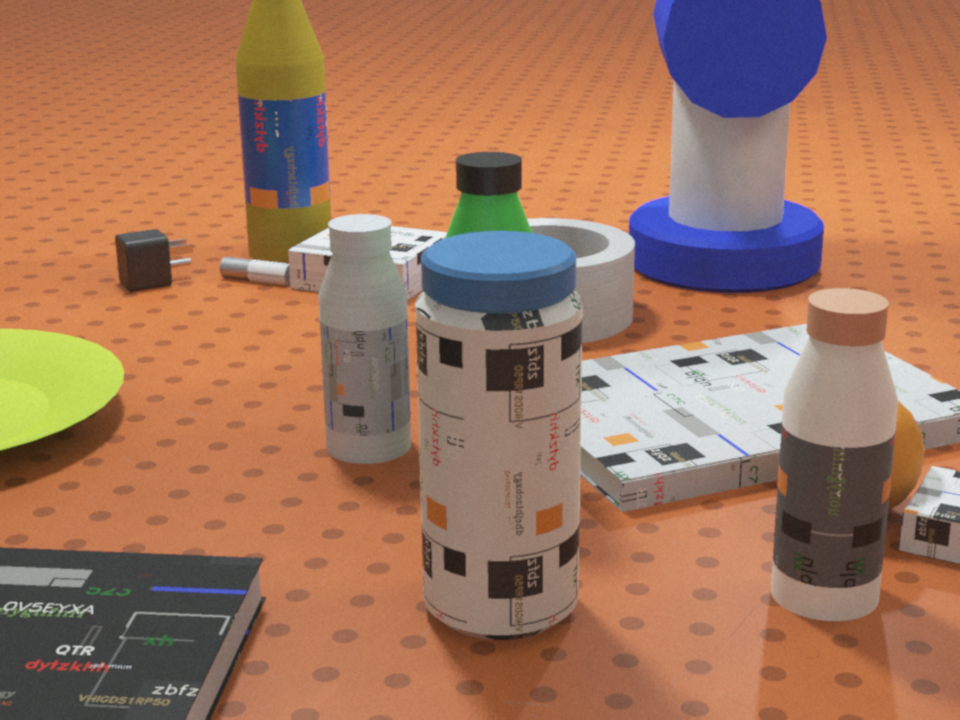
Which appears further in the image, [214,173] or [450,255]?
[214,173]

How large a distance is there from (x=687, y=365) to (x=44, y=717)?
1.386 ft

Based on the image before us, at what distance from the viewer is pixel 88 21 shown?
6.977 feet

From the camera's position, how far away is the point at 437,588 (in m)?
0.60

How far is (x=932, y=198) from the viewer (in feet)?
3.95

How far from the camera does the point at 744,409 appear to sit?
0.77 m

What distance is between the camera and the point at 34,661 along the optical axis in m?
0.55

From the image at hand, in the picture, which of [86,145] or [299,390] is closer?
[299,390]

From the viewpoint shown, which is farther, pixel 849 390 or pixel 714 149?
pixel 714 149

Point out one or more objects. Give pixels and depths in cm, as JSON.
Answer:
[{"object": "jar", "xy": [499, 432], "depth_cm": 55.8}, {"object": "bottle", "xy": [835, 461], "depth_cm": 58.3}]

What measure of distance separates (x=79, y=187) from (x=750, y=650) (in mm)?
845

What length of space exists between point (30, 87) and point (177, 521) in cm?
110.9

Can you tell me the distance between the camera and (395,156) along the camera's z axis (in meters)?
1.35

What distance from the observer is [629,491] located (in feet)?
2.29

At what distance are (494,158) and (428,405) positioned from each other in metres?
0.16

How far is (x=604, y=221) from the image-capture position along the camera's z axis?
115.2 centimetres

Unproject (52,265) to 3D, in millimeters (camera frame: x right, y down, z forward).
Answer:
(-299, -66, 1062)

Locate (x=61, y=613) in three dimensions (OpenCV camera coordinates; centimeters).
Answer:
(-16.0, 9.7, 58.2)
